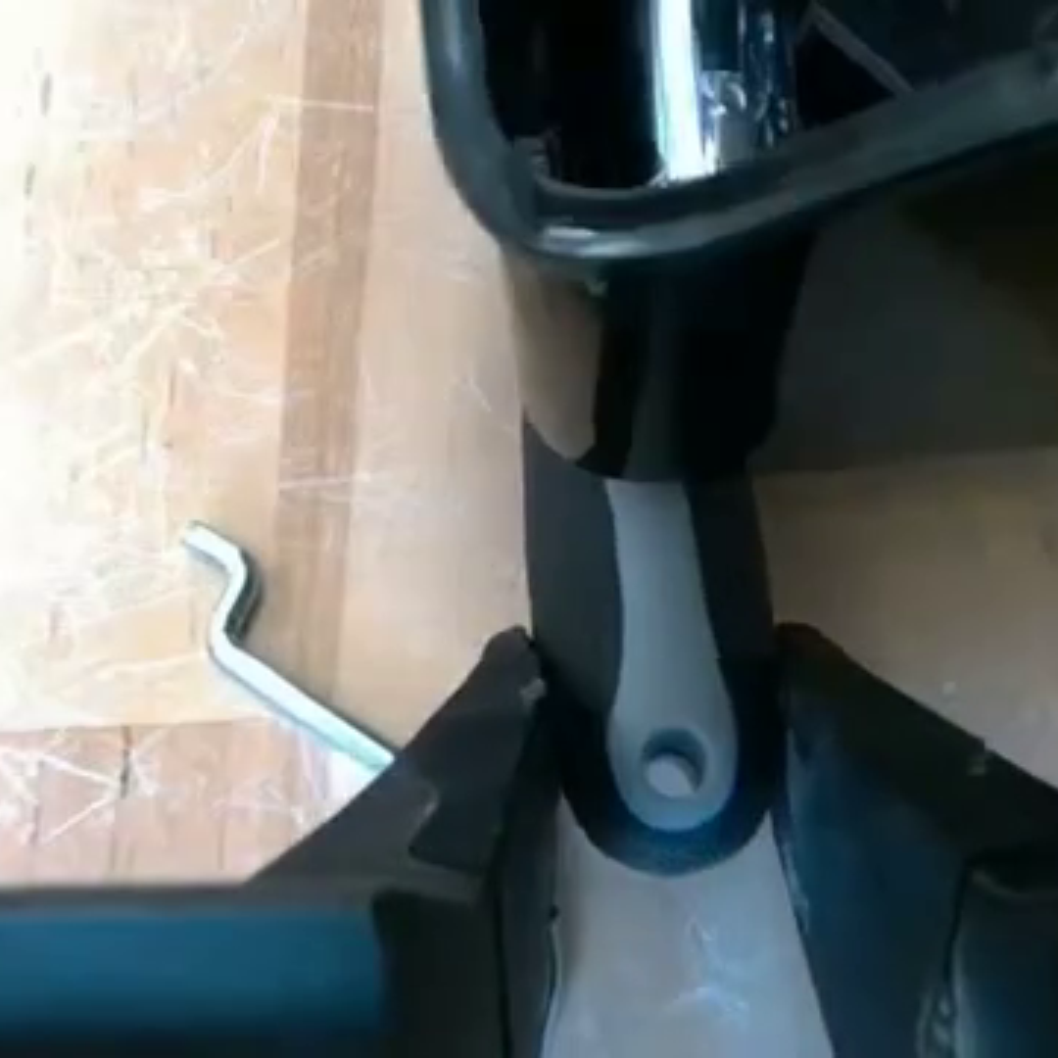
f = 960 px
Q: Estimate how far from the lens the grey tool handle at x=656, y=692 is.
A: 8.9 cm
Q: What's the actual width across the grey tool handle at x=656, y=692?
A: 2.3 cm
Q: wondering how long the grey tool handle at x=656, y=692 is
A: 3.7 cm
